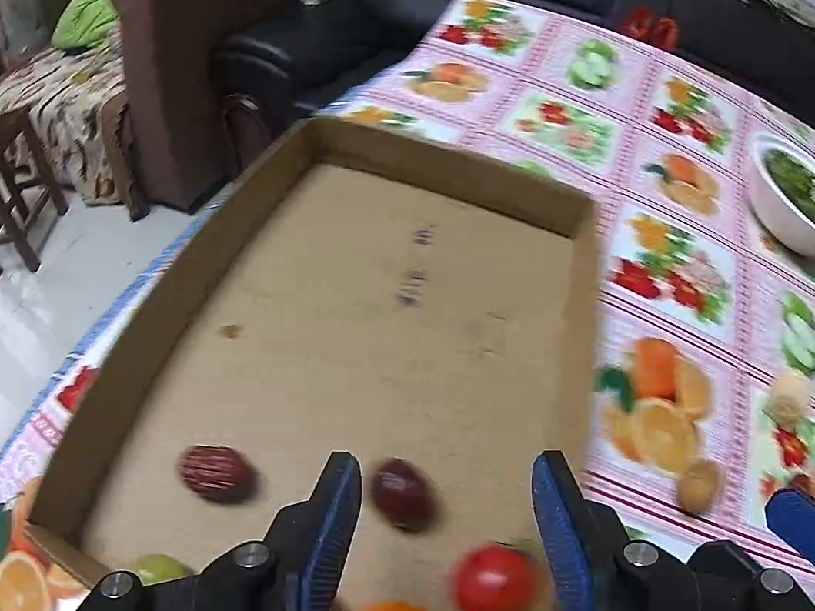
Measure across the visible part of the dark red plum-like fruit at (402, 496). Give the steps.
Real span ≈ 2.4 cm
Edges: (381, 516), (425, 476)
Apparent span = √((425 − 381)² + (516 − 476)²) = 59 px
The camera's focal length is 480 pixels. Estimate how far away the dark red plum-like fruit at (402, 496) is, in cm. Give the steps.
Depth = focal length × real span / apparent span = 480 × 2.4 / 59 = 19.5 cm
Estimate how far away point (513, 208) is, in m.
0.31
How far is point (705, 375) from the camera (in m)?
0.27
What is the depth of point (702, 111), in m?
0.43
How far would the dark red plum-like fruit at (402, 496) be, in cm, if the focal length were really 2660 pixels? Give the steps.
Depth = focal length × real span / apparent span = 2660 × 2.4 / 59 = 108.2 cm
